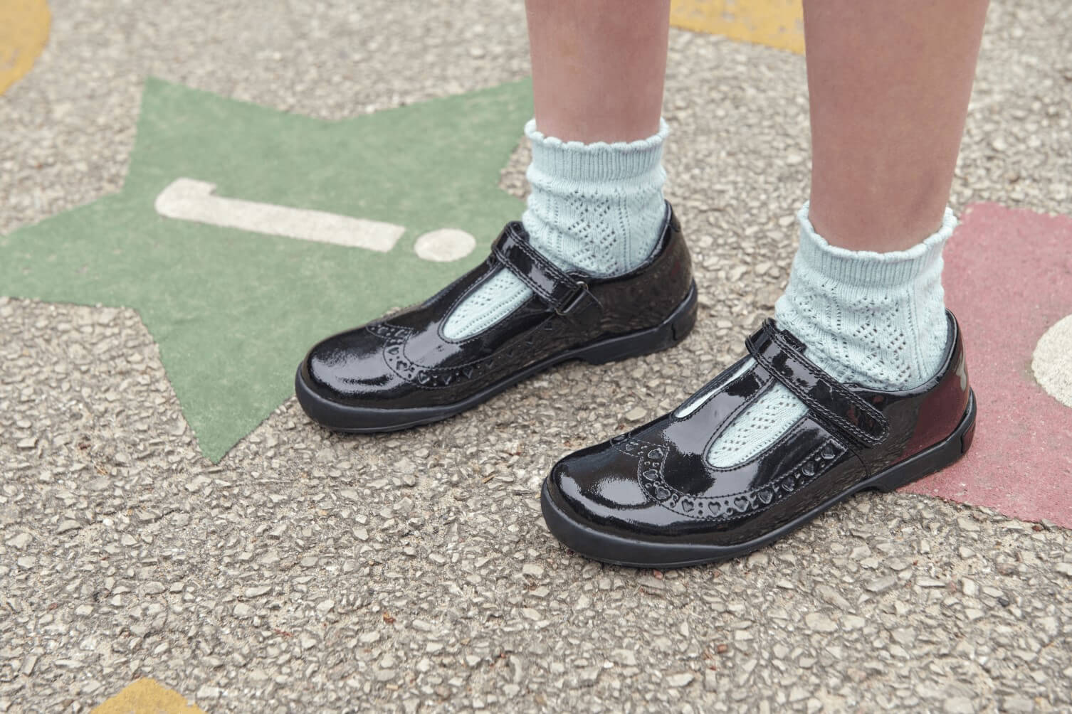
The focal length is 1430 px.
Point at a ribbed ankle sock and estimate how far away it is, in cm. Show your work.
Position in the image: (850, 328)
Opposite edges: (709, 463), (955, 225)
Span in pixels = sqrt((955 - 709)^2 + (463 - 225)^2) = 342 px
Actual span ≈ 14.8 cm
Depth = focal length * actual span / span in pixels = 1430 * 14.8 / 342 = 61.9 cm
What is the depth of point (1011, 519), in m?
0.654
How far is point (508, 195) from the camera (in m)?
0.924
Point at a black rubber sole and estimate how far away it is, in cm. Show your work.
Position in the image: (717, 553)
Opposite edges: (579, 553), (968, 447)
Span in pixels = sqrt((968 - 579)^2 + (553 - 447)^2) = 403 px
Actual span ≈ 17.8 cm
Depth = focal length * actual span / span in pixels = 1430 * 17.8 / 403 = 63.2 cm
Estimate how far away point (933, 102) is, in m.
0.562
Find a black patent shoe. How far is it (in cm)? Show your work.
Position in the image: (766, 489)
Opposite edges: (548, 525), (972, 393)
Span in pixels = sqrt((972 - 548)^2 + (525 - 393)^2) = 444 px
Actual span ≈ 19.6 cm
Depth = focal length * actual span / span in pixels = 1430 * 19.6 / 444 = 63.1 cm
